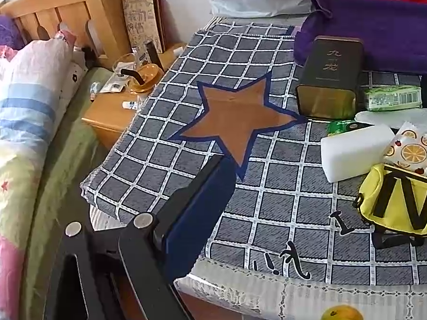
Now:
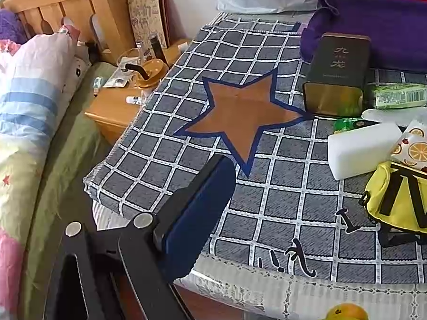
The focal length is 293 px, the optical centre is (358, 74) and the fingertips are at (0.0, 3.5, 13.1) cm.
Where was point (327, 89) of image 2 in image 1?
[320, 92]
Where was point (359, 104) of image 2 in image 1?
[352, 106]
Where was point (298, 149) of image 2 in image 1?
[292, 152]
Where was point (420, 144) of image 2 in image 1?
[413, 145]
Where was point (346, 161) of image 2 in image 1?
[340, 164]
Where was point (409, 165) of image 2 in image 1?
[402, 167]
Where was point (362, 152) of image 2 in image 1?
[355, 154]
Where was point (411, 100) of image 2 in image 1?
[404, 102]
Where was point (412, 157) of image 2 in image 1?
[406, 159]
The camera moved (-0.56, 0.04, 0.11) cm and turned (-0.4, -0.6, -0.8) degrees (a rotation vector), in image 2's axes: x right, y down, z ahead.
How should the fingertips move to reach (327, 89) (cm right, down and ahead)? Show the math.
In image 1: (320, 92)
Lens distortion: small
Without the rotation = (320, 92) rotated by (0.4, 0.6, 0.8) degrees = (323, 89)
Shift in x = 323 - 327 = -4 px, too small to triangulate
Estimated depth: about 36.9 cm
Right of the camera = (x - centre x) * depth / focal length = (327 - 358) * 36.9 / 293 = -3.9 cm
Down from the camera = (y - centre y) * depth / focal length = (89 - 74) * 36.9 / 293 = 1.9 cm
From the fingertips = (right, down, depth) - fingertips = (-3.9, 1.9, 36.9) - (0.0, 3.5, 13.1) = (-3.9, -1.6, 23.8) cm
Between the fingers? no
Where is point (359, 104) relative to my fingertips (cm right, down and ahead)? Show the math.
In image 1: (352, 106)
Lens distortion: small
Without the rotation = (352, 106) rotated by (0.4, 0.6, 0.8) degrees = (355, 104)
Shift in x = 355 - 359 = -4 px, too small to triangulate
Estimated depth: about 38.0 cm
Right of the camera = (x - centre x) * depth / focal length = (359 - 358) * 38.0 / 293 = 0.1 cm
Down from the camera = (y - centre y) * depth / focal length = (104 - 74) * 38.0 / 293 = 3.9 cm
From the fingertips = (right, down, depth) - fingertips = (0.1, 3.9, 38.0) - (0.0, 3.5, 13.1) = (0.1, 0.4, 24.9) cm
Between the fingers? no
